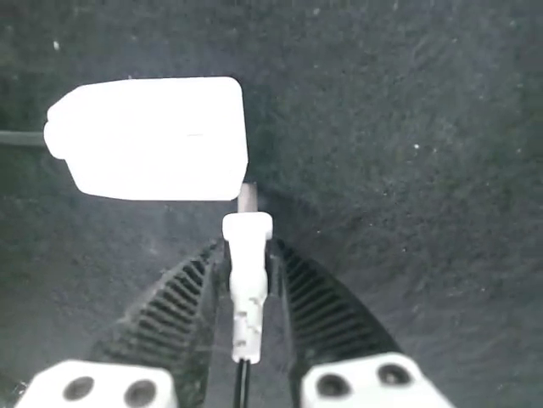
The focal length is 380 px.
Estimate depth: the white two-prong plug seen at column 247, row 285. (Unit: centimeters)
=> 12.0cm
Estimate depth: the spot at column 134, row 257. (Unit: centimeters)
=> 14.8cm
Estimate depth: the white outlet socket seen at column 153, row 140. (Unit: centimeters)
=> 9.7cm
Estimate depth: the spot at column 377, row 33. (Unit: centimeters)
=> 9.4cm
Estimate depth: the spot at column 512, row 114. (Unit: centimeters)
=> 10.1cm
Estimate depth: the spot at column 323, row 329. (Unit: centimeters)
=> 9.0cm
